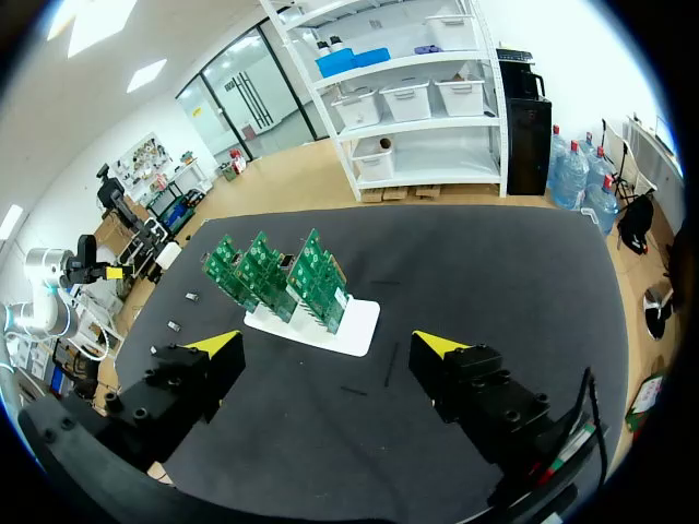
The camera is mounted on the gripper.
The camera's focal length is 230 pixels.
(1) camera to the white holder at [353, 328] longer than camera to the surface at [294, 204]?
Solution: No
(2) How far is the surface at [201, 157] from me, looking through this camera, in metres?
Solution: About 3.946 metres
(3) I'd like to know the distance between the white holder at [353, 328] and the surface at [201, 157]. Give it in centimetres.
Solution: About 509.9 centimetres
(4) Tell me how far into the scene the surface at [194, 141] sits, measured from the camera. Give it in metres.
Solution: About 3.732 metres
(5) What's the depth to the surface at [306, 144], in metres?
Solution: About 3.377 metres
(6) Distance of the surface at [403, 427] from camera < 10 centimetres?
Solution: No
